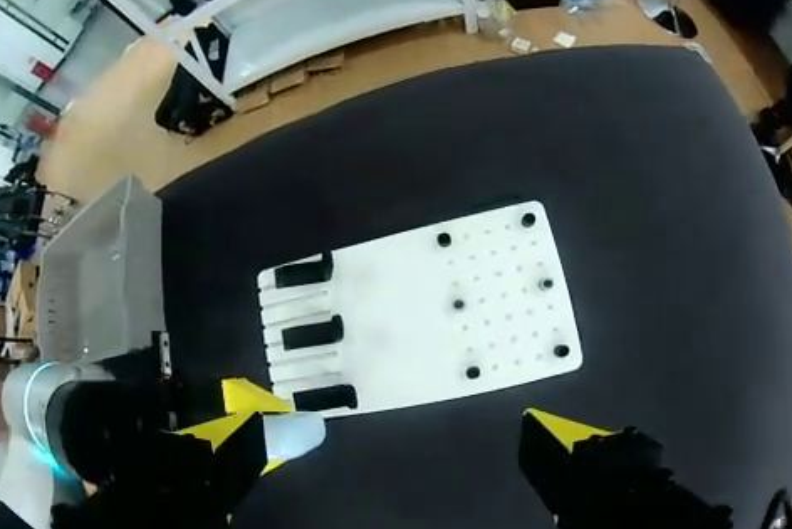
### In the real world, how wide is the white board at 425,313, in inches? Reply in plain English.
Roughly 6.3 inches.

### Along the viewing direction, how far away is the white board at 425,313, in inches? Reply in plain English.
About 12.5 inches.

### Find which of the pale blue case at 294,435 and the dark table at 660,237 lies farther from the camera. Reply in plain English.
The dark table, by depth.

